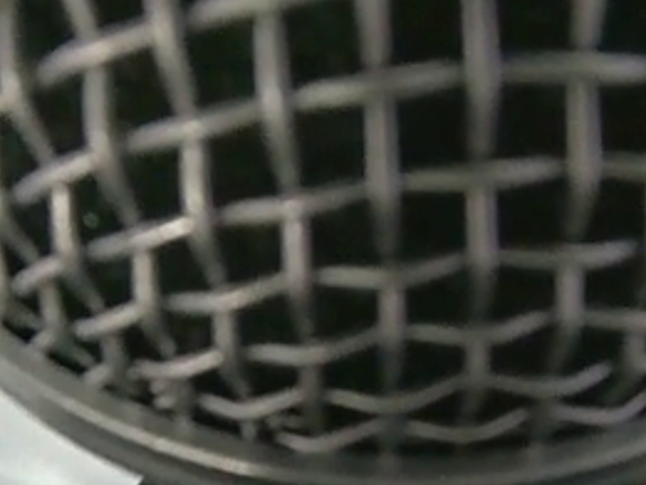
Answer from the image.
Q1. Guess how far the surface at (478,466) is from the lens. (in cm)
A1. 5.7 cm

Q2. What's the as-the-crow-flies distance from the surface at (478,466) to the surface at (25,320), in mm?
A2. 25 mm

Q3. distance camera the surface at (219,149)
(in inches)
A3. 2.0 in

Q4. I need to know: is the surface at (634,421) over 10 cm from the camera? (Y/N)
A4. N

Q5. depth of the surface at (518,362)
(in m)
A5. 0.053 m

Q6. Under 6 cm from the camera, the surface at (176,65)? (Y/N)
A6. Y

